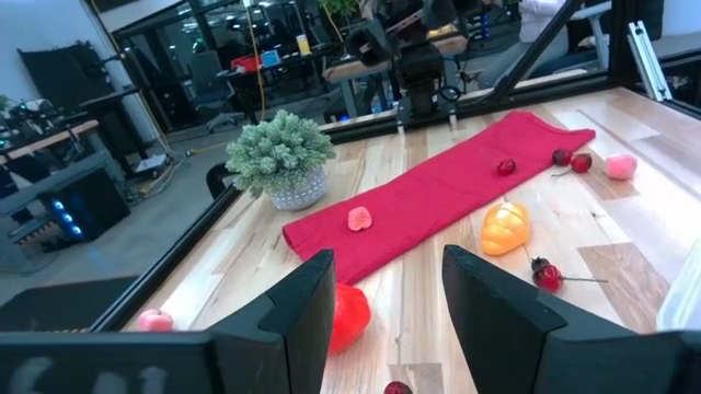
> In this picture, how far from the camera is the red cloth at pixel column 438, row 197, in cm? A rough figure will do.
47 cm
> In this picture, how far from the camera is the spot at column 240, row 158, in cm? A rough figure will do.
50 cm
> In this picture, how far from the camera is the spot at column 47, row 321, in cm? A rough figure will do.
199 cm
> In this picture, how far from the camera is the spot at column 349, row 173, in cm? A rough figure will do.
63 cm
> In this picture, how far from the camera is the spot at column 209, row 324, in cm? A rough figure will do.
37 cm
